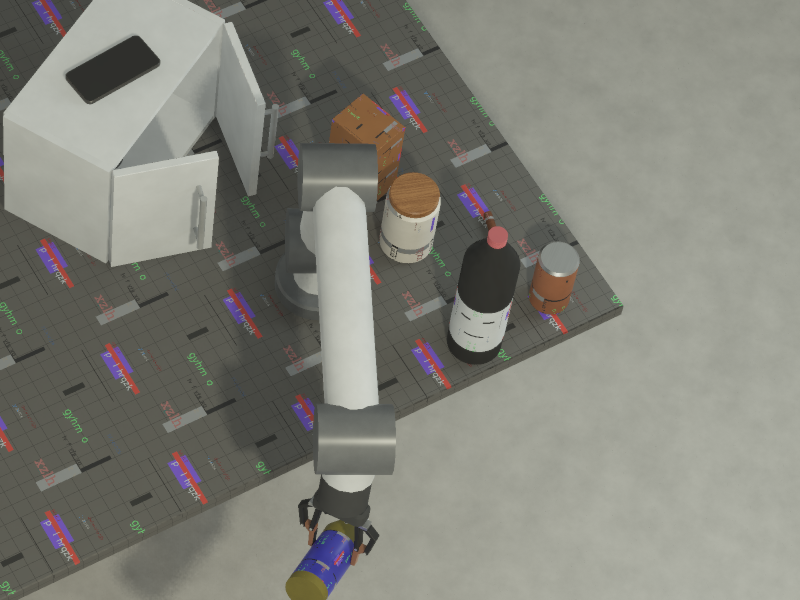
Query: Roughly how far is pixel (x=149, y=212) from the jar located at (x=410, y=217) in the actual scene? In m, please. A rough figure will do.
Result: about 0.4 m
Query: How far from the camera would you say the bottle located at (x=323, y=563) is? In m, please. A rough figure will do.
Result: about 4.6 m
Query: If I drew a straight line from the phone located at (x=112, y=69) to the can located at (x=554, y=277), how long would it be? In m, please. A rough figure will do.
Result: about 0.8 m
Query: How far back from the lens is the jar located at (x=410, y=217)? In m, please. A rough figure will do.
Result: about 5.0 m
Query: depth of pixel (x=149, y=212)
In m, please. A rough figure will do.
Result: about 4.9 m
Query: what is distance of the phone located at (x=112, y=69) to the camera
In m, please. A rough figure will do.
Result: about 4.9 m
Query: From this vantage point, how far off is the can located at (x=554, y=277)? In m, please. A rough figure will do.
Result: about 5.0 m
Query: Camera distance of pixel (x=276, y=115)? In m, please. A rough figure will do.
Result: about 5.0 m
